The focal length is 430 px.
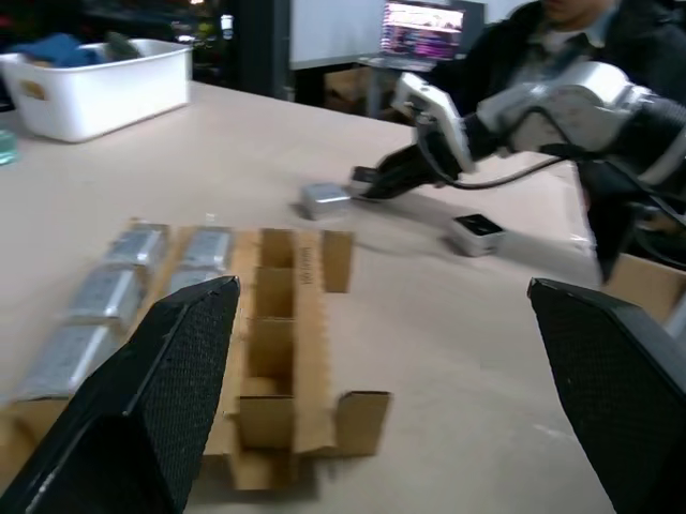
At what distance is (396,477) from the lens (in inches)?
7.70

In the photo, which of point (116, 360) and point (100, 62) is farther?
point (100, 62)

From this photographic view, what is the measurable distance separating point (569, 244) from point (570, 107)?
0.469 ft

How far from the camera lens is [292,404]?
0.18 meters

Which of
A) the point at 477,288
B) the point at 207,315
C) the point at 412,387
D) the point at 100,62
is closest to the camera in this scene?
the point at 207,315

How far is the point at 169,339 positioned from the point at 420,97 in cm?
35.6

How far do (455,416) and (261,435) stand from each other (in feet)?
0.35

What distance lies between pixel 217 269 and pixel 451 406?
15.5 centimetres

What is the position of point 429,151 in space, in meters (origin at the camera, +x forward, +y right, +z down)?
(0.396, 0.081, -0.102)

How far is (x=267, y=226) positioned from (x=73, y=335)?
20.9cm

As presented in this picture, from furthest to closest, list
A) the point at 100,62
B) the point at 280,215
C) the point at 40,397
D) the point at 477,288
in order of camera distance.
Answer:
the point at 100,62 > the point at 280,215 > the point at 477,288 > the point at 40,397

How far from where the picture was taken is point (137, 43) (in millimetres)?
670

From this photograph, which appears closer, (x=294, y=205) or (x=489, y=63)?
(x=294, y=205)

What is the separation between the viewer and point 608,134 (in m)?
0.33

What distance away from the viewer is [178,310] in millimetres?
75

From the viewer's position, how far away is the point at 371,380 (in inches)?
9.61

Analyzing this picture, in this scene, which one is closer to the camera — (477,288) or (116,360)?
(116,360)

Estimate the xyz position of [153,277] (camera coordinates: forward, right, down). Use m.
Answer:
(0.253, -0.113, 0.010)

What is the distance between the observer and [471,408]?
0.23 metres

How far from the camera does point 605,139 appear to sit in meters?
0.34

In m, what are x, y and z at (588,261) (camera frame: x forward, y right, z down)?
(0.394, 0.231, 0.001)

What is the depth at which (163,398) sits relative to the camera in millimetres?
63

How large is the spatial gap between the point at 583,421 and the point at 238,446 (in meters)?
0.15
